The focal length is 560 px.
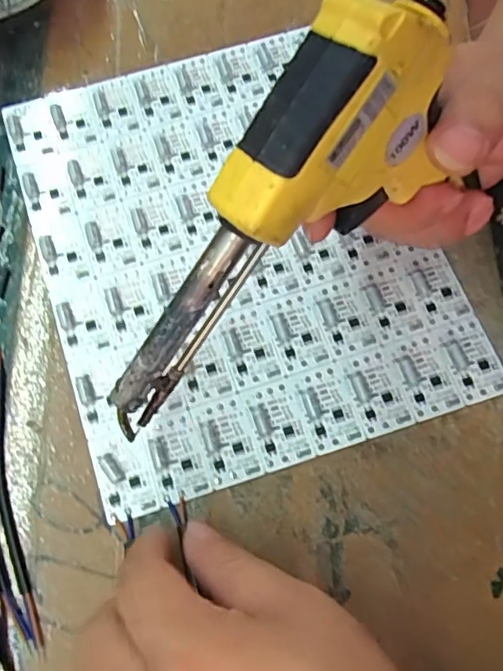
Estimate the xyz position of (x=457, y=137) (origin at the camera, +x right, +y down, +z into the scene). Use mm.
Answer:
(73, -71, 209)

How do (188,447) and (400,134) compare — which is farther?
(188,447)

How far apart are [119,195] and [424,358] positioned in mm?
181

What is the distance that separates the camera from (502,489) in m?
0.28

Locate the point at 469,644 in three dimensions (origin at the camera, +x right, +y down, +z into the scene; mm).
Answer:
(90, 130, 259)

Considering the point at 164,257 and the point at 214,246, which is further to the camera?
the point at 164,257

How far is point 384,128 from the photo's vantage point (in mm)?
198

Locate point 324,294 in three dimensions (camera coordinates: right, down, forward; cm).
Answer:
(3.7, -2.2, 29.8)

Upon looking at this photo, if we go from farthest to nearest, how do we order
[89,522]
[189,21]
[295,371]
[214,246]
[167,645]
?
[189,21], [295,371], [89,522], [214,246], [167,645]

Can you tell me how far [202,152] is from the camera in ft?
1.02

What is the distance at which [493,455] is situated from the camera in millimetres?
284

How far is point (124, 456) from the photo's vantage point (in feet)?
0.87

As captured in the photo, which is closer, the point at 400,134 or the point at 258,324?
the point at 400,134

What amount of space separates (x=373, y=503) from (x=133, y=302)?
15.1 centimetres

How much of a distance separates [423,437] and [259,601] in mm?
125

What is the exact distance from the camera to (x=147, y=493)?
0.26 meters

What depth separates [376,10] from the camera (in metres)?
0.17

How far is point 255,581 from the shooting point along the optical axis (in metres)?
0.20

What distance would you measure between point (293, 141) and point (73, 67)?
0.708 feet

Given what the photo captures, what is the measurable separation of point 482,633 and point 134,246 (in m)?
0.24

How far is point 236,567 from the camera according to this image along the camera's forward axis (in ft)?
0.69

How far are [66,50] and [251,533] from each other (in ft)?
0.97

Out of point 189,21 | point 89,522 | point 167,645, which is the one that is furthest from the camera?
point 189,21
